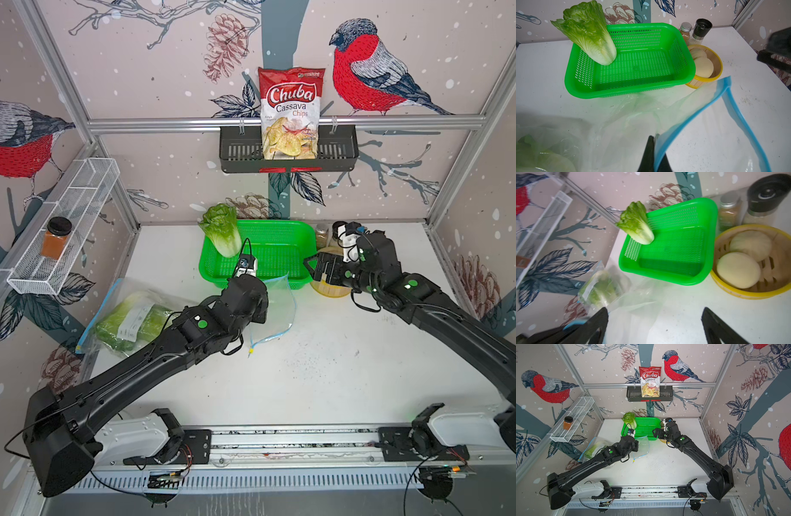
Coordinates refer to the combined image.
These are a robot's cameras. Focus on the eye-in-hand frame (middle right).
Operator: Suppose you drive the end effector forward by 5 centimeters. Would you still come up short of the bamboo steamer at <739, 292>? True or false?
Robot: true
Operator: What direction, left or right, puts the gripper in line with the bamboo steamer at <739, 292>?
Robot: right
